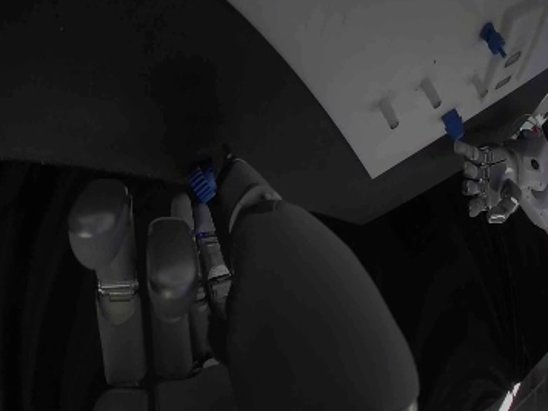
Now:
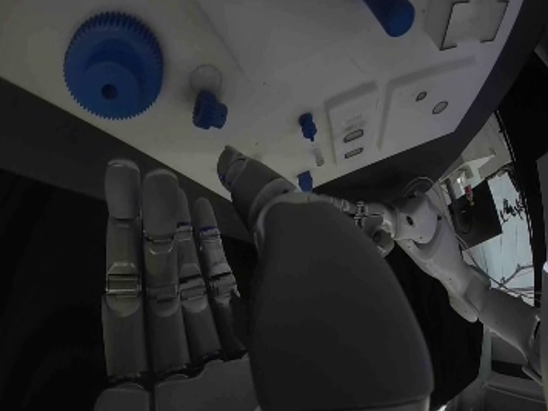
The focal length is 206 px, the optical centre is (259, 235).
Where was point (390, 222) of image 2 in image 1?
[512, 169]
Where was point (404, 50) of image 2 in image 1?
out of view
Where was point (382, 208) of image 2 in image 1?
[504, 153]
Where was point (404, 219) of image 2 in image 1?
[527, 164]
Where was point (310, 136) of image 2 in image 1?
[499, 51]
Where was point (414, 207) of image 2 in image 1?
[538, 148]
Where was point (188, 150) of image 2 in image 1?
[361, 64]
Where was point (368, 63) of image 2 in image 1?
out of view
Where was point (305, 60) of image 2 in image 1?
out of view
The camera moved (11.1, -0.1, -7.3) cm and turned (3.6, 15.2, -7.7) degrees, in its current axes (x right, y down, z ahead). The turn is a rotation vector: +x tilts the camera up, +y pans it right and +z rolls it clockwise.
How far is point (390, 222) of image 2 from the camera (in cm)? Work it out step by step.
Same point in image 1: (512, 169)
Lens distortion: too large to triangulate
Depth ≈ 35.2 cm
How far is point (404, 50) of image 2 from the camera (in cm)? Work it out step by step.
Same point in image 1: out of view, so can't triangulate
Depth ≈ 12.0 cm
